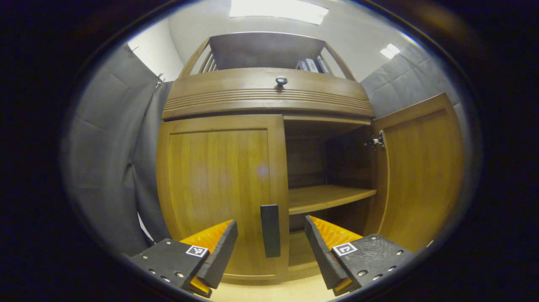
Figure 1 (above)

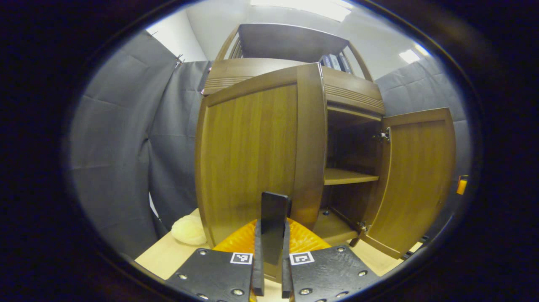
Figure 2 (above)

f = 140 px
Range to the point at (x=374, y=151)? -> It's about 17.5 inches away.
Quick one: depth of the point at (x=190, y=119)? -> Looks like 35.1 inches.
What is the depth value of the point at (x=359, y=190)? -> 20.0 inches, roughly.
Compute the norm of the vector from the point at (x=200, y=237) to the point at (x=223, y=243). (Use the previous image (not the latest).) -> My estimate is 0.8 inches.
